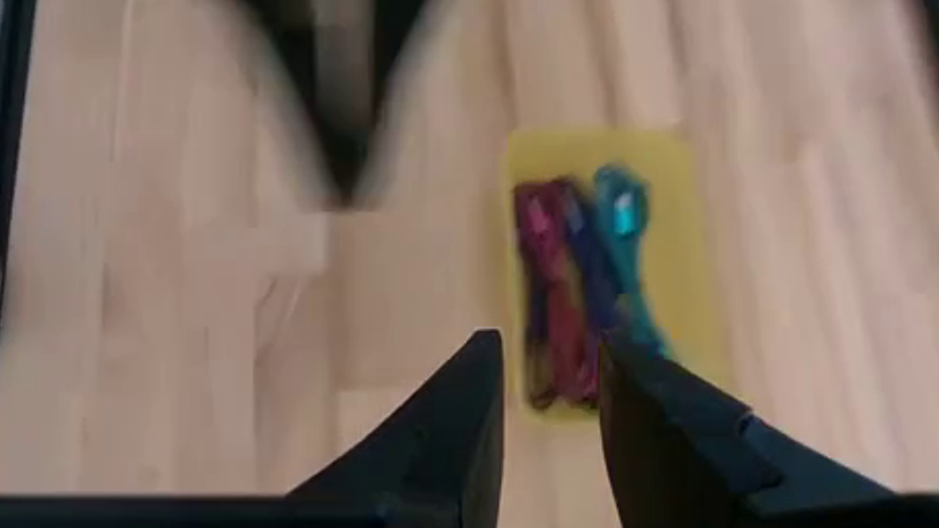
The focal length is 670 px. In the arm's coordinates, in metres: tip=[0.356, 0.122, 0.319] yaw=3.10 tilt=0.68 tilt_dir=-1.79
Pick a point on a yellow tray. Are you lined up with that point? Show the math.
Yellow tray: at (551, 153)
Spot straight below the gripper: (435, 425)
Gap right in the image ≈ 0.078 m
Gap up in the image ≈ 0.192 m
Image right, in the arm's axes = (cos(yaw), sin(yaw)) = (cos(3.10), sin(3.10)) = (-0.999, 0.042)
Image up, in the arm's axes = (-sin(yaw), cos(yaw)) = (-0.042, -0.999)
Move = gap right * image right + gap up * image up = 0.078 * (-0.999, 0.042) + 0.192 * (-0.042, -0.999) = (-0.086, -0.189) m
Target = tip + move = (0.356, 0.122) + (-0.086, -0.189) = (0.270, -0.067) m
Distance to move = sqrt((-0.086)^2 + (-0.189)^2) = 0.208 m
Lined up (within 0.02 m)? 0.208 >= 0.02, so no
